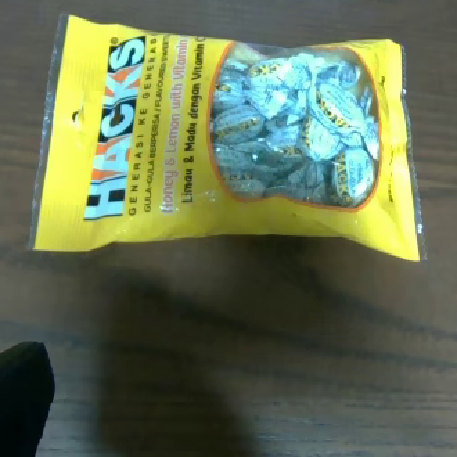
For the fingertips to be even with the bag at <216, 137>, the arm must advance 10.9cm.
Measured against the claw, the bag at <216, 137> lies left.
